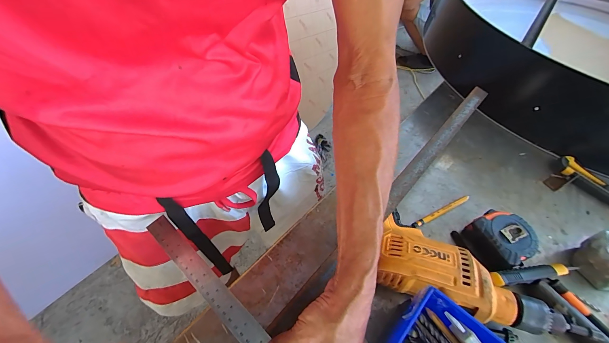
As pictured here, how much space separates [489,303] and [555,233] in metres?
0.25

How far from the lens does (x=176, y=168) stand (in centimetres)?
27.8

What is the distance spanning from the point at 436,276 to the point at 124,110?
0.38m

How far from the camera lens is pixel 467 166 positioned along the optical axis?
539 mm

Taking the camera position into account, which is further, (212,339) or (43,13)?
(212,339)

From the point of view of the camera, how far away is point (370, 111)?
0.921 ft

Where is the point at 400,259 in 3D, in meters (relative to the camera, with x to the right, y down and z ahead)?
(0.126, 0.115, 0.350)

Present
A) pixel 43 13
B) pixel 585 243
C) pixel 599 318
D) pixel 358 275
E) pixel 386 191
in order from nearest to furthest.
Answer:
pixel 43 13 → pixel 358 275 → pixel 386 191 → pixel 599 318 → pixel 585 243

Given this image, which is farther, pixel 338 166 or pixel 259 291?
pixel 259 291

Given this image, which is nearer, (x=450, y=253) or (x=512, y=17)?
(x=450, y=253)

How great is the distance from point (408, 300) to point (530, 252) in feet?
0.62

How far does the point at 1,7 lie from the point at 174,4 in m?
0.08

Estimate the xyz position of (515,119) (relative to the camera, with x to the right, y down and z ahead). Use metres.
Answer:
(0.466, -0.114, 0.589)

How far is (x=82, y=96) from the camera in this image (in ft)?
0.65

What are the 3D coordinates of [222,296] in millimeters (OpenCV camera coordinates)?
(-96, 147, 313)

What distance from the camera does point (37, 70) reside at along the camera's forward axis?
0.550ft

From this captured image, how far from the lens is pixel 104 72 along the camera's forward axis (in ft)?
0.66

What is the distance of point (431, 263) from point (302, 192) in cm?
27.9

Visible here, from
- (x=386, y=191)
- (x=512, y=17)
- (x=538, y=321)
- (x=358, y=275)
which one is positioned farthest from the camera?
(x=512, y=17)

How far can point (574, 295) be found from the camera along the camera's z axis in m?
0.39

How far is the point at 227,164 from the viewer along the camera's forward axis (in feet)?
1.01

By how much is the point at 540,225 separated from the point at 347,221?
1.329ft

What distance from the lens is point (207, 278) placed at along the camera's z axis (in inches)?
12.64
